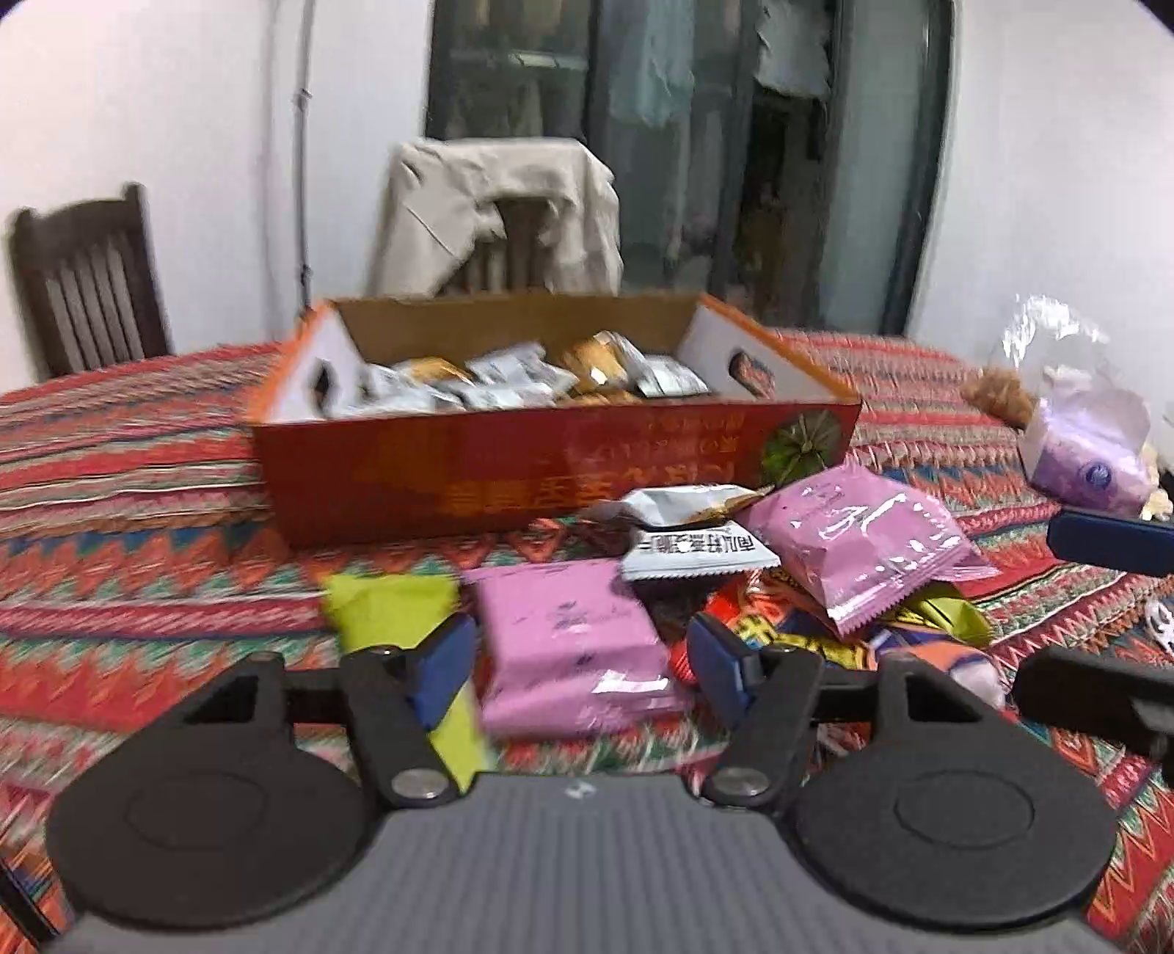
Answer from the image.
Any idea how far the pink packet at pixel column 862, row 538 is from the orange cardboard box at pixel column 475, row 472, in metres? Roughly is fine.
approx. 0.17 metres
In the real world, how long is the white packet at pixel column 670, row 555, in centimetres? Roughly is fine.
approx. 6 centimetres
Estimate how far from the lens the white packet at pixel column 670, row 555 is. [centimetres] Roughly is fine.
approx. 21 centimetres
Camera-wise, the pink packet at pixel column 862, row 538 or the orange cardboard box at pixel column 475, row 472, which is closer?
the pink packet
